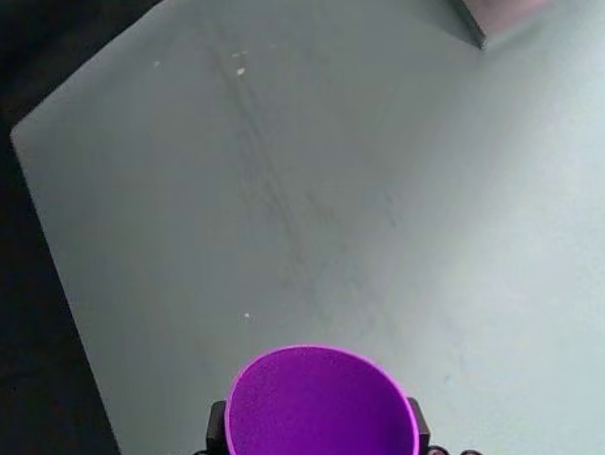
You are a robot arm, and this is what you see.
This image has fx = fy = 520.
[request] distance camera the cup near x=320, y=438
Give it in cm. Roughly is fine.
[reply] 16 centimetres.
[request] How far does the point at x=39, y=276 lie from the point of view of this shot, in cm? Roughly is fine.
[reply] 43 centimetres.
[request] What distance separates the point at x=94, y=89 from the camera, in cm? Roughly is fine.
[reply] 82 centimetres.
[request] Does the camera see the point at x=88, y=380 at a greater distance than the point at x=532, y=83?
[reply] No.
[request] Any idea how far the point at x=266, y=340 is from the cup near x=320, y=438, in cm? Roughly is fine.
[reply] 56 centimetres.
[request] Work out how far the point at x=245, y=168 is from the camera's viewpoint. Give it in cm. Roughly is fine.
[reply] 74 centimetres.
